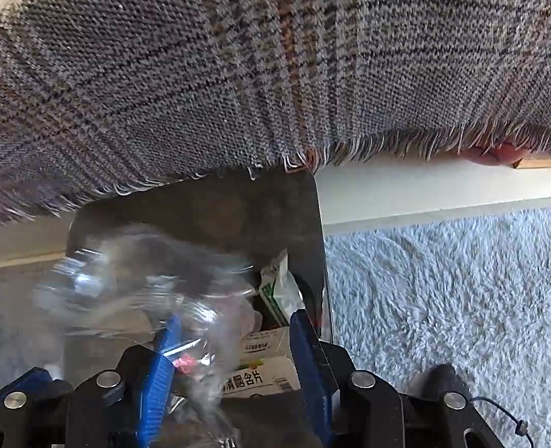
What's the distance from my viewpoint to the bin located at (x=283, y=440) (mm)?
I'd say 144 mm.
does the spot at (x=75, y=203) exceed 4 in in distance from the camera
Yes.
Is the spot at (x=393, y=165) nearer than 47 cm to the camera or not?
Yes.
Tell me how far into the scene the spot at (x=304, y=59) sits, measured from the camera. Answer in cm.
I'd estimate 12.0 cm.
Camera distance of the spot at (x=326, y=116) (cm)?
Roughly 15.5 cm.
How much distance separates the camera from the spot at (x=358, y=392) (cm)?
6.9 cm from the camera.
